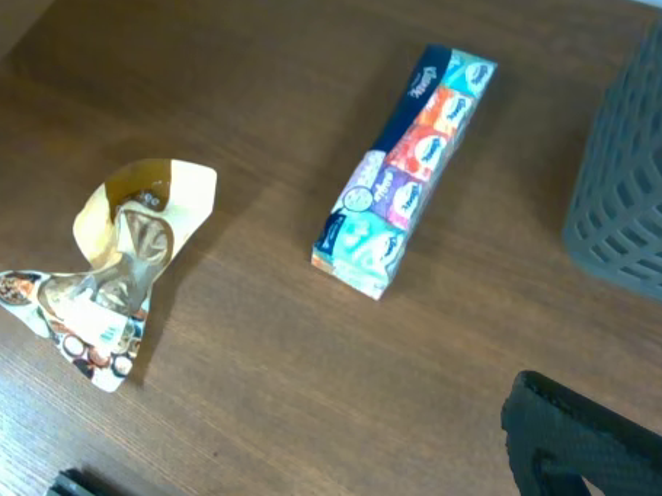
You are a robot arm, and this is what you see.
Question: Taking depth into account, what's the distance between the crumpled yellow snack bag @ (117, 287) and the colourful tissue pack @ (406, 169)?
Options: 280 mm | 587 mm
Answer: 280 mm

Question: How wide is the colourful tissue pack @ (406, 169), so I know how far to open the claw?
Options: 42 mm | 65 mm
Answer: 65 mm

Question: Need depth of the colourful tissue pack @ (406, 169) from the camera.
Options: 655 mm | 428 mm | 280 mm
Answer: 428 mm

